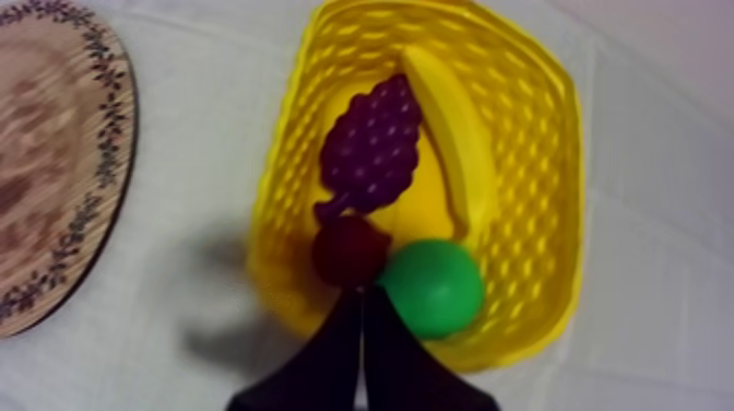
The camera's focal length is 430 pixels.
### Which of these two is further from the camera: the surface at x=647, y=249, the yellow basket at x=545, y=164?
surface at x=647, y=249

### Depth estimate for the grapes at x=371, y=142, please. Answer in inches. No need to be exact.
10

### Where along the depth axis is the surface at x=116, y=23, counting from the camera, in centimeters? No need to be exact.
28

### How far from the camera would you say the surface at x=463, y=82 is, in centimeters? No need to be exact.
31

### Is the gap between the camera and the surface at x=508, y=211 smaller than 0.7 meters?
Yep

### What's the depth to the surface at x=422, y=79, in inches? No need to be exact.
11

